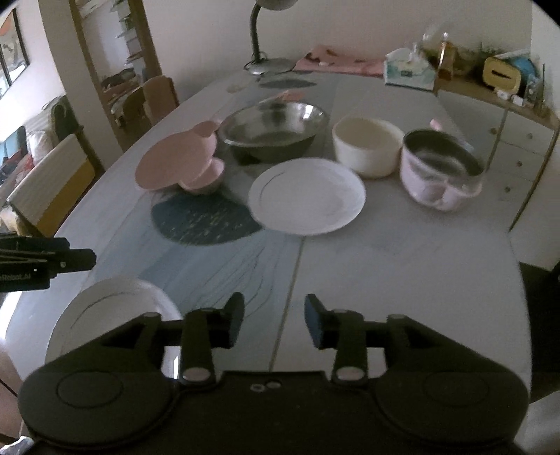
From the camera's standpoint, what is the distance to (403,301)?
0.794 feet

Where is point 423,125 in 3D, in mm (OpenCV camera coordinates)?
(333, -252, 477)

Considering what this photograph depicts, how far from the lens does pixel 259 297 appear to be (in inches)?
10.61

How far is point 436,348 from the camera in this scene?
0.060 m

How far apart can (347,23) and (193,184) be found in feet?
3.310

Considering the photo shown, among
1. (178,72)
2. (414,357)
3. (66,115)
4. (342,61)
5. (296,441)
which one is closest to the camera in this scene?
(296,441)

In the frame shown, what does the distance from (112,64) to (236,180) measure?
12.968 feet

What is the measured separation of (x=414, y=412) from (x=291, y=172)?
0.379m

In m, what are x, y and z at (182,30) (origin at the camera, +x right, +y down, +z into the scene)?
(-0.463, -1.041, 0.931)

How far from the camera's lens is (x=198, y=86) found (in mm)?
1184

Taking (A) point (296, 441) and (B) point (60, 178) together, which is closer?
(A) point (296, 441)

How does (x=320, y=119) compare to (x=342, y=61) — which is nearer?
(x=320, y=119)

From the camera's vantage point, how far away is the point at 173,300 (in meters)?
0.278

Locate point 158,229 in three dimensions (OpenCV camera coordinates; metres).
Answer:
(-0.173, -0.012, 0.357)

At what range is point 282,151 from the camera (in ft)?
1.277

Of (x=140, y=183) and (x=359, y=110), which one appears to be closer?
(x=140, y=183)

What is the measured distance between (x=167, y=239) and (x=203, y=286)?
10.3 cm

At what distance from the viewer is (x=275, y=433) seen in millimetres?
39

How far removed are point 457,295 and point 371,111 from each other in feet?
1.543

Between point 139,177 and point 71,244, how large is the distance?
18.1 cm

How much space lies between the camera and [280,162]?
0.425 metres

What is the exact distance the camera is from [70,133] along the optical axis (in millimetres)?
1452

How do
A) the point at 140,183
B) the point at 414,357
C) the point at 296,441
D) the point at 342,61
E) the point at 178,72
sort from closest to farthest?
the point at 296,441 → the point at 414,357 → the point at 140,183 → the point at 342,61 → the point at 178,72
